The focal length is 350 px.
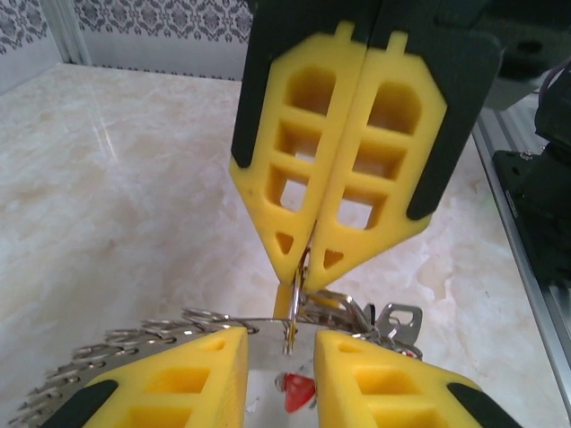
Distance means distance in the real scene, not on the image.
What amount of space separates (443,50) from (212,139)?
408mm

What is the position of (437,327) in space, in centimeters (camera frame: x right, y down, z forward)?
(11.4, 8.6, 26.5)

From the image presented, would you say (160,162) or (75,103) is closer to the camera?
(160,162)

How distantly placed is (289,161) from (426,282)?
250mm

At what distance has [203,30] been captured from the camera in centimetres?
63.0

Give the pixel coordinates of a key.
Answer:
(397,320)

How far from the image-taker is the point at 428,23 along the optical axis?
0.07 metres

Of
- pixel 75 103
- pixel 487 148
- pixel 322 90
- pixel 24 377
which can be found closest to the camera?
pixel 322 90

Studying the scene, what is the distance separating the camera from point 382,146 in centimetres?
8.2

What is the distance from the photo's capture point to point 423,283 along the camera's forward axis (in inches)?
11.60

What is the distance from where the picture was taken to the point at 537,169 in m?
0.34

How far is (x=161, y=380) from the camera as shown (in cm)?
7.0

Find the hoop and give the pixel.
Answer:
[296,316]

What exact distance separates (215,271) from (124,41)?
23.30 inches

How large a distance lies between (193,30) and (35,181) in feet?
1.32

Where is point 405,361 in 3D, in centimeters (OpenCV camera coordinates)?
(2.5, 3.0, 7.3)

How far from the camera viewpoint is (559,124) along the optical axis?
29.3cm

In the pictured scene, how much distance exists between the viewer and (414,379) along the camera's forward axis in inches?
2.62

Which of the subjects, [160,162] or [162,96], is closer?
[160,162]
